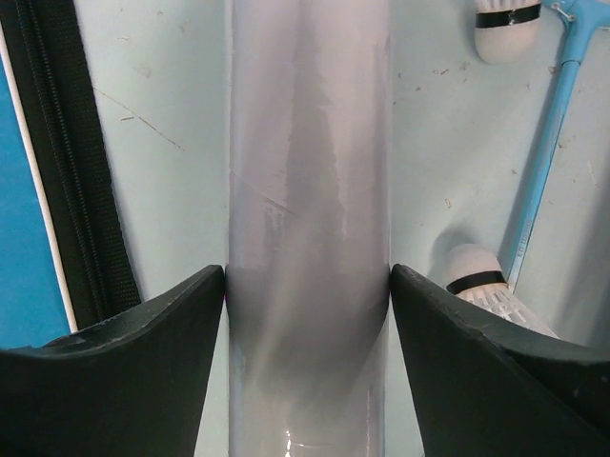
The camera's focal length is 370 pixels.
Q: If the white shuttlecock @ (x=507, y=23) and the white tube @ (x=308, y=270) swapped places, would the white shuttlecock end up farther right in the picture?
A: No
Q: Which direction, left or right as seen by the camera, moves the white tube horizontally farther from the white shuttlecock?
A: Left
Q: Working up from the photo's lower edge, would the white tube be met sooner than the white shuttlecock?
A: Yes
